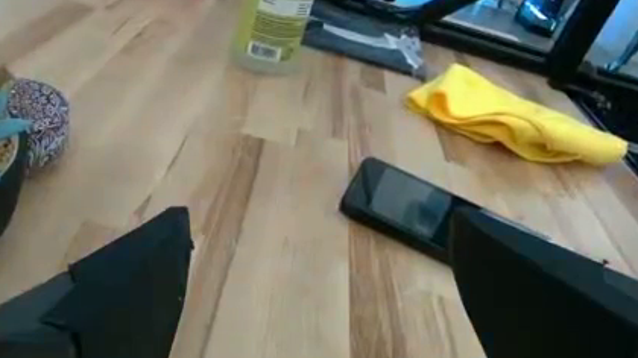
Query: Say which is more distant from the camera: the bright yellow microfiber cloth near (485, 113) or the phone near (394, 202).
Result: the bright yellow microfiber cloth
Query: length the bright yellow microfiber cloth near (485, 113) please
Result: 21.1 cm
Query: How far would I have to move to get from the phone near (394, 202) to the bright yellow microfiber cloth near (485, 113) in a straight line?
Result: 21.6 cm
